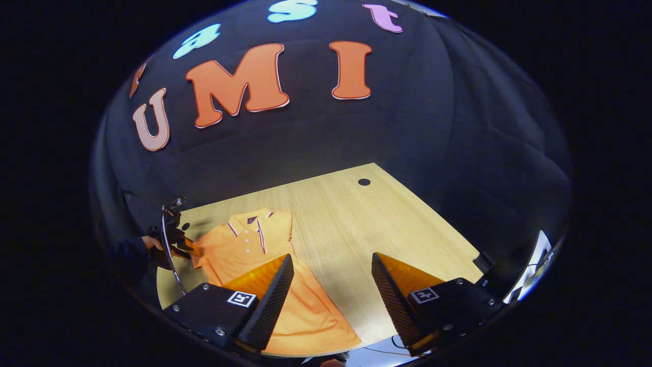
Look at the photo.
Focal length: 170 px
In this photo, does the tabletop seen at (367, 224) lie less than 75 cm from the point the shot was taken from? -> yes
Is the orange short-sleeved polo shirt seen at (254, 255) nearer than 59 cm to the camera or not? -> yes
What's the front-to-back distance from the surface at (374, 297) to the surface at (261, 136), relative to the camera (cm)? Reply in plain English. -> Looks like 25.1 cm.
